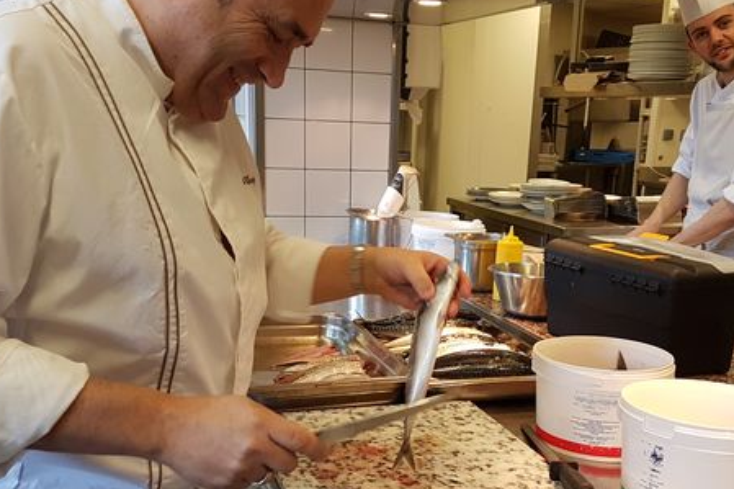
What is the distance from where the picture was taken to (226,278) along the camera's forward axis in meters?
0.90

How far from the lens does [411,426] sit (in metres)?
0.98

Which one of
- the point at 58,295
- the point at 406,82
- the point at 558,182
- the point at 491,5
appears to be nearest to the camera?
the point at 58,295

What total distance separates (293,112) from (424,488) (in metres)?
1.89

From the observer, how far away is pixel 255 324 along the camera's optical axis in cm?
103

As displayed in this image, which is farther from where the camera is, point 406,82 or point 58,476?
point 406,82

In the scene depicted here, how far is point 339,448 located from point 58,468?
0.36 metres

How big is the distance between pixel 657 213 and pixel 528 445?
76.0 inches

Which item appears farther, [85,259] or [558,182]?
[558,182]

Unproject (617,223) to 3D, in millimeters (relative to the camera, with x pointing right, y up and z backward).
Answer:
(1095, 93, -3204)

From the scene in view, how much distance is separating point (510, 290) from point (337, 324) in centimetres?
41

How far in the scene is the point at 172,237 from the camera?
0.83 metres

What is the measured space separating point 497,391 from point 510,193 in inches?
90.7

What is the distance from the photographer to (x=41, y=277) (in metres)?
0.76

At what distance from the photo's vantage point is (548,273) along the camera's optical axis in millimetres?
1468

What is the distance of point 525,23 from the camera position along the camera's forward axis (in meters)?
3.87

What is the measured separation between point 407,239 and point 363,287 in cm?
118

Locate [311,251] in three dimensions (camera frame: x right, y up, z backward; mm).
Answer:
(-92, -11, -1235)

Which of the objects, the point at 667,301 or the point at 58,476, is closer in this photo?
the point at 58,476

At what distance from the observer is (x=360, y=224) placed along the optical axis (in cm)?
254

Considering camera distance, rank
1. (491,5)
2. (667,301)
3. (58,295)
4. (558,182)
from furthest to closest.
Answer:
(558,182) → (491,5) → (667,301) → (58,295)

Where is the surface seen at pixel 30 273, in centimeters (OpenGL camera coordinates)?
(-34, -3, -75)

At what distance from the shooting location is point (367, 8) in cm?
240
